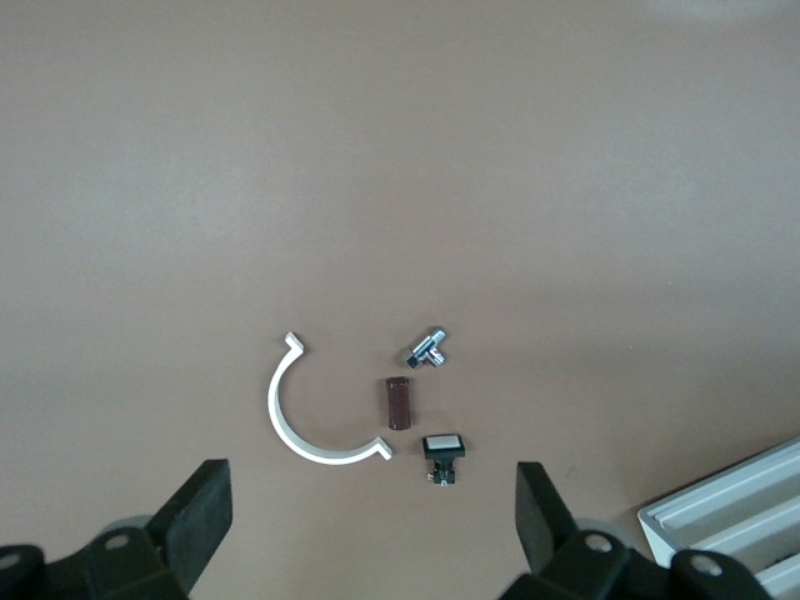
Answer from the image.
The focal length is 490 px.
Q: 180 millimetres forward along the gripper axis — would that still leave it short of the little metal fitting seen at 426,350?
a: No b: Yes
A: b
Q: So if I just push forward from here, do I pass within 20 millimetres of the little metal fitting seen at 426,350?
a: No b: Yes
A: a
